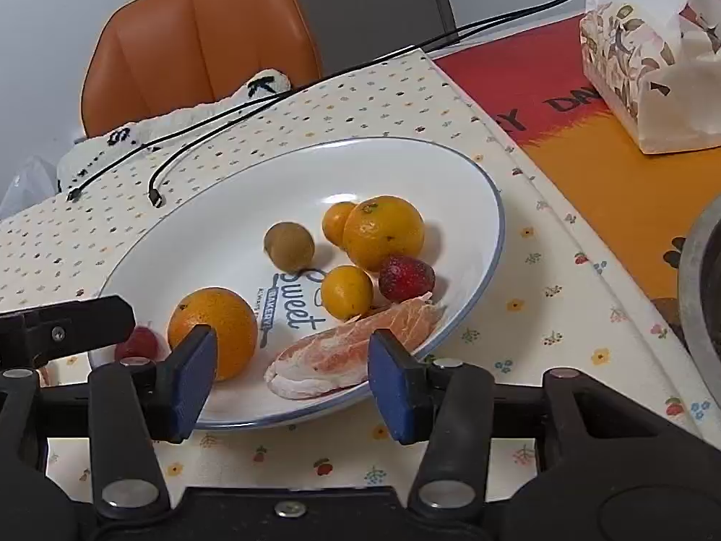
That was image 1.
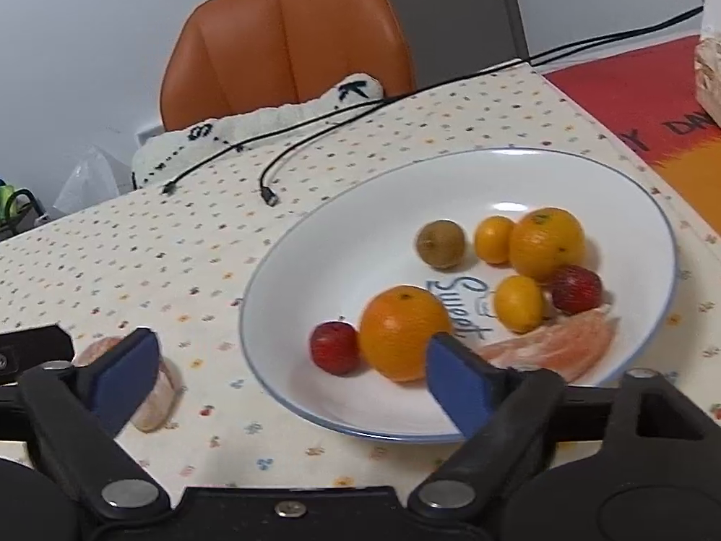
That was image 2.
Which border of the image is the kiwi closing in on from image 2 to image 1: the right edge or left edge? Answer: Left edge.
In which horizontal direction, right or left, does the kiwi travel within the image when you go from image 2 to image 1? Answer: Left.
